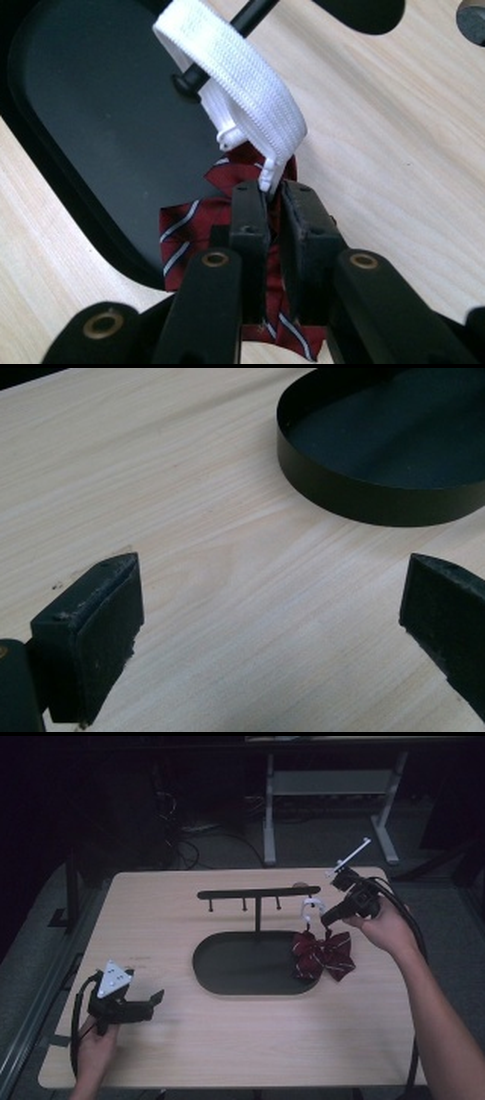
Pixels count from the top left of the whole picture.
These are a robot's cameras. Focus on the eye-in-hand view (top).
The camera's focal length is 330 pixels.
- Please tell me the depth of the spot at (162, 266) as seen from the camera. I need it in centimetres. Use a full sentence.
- The z-distance from the camera to the spot at (162, 266) is 24.3 cm.
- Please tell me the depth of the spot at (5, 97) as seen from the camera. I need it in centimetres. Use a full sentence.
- The z-distance from the camera to the spot at (5, 97) is 26.9 cm.
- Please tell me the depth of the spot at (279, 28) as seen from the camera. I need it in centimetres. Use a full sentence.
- The z-distance from the camera to the spot at (279, 28) is 26.9 cm.
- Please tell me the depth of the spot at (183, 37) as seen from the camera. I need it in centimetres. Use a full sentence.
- The z-distance from the camera to the spot at (183, 37) is 7.6 cm.
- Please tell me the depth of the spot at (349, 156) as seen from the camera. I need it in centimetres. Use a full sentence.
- The z-distance from the camera to the spot at (349, 156) is 24.6 cm.
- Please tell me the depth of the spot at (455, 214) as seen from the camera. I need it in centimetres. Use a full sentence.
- The z-distance from the camera to the spot at (455, 214) is 23.2 cm.
